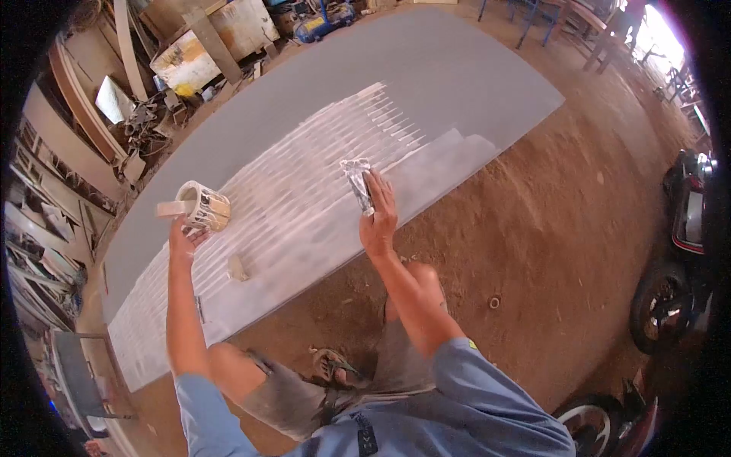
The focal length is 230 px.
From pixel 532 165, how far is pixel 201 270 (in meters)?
1.292

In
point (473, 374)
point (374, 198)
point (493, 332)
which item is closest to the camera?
point (473, 374)

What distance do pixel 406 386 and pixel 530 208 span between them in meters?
0.791

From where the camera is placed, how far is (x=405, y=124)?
0.553m

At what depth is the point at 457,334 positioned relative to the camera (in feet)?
1.108

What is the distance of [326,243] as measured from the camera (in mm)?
509

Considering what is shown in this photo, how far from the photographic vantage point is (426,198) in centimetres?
49.7

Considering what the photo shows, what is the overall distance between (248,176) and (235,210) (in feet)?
0.326

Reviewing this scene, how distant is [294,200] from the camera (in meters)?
0.544

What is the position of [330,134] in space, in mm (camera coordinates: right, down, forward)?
(-84, -226, 569)

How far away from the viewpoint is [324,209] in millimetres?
528

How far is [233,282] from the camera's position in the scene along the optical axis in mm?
510

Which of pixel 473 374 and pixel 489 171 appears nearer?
pixel 473 374

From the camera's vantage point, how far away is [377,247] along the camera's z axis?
0.431m

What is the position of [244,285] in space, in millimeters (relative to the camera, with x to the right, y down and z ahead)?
(-289, 155, 506)

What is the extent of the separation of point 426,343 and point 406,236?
0.469m

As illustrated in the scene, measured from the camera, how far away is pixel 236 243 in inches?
21.00

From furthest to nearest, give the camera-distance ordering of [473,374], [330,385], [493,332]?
1. [493,332]
2. [330,385]
3. [473,374]

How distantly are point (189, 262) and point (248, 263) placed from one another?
15.4 cm

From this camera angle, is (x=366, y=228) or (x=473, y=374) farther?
(x=366, y=228)

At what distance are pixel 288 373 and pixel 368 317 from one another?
34.5cm

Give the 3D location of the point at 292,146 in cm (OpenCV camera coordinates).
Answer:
(-18.9, -20.1, 58.0)

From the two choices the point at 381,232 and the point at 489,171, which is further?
the point at 489,171
